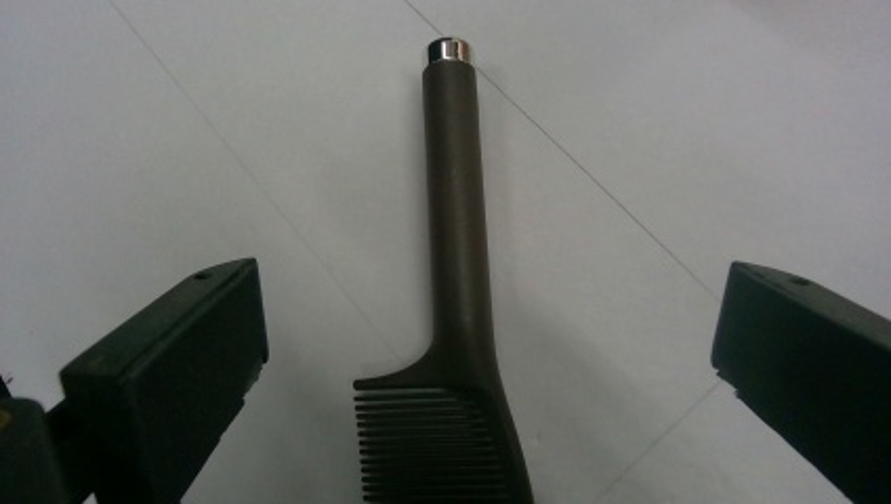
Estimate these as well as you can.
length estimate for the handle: 0.10 meters
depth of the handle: 0.14 meters
